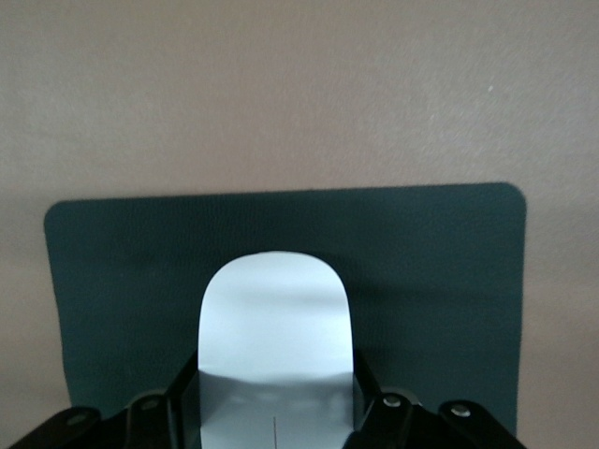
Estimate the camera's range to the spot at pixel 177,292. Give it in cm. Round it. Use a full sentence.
The spot at pixel 177,292 has a depth from the camera of 16 centimetres.
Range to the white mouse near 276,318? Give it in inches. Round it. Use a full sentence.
The white mouse near 276,318 has a depth from the camera of 5 inches.
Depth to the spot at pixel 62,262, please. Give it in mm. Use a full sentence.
The spot at pixel 62,262 sits 164 millimetres from the camera.
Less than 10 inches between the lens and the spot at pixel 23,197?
Yes
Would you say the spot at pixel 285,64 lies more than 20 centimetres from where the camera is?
No
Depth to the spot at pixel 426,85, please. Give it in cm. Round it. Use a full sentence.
The spot at pixel 426,85 sits 14 centimetres from the camera.
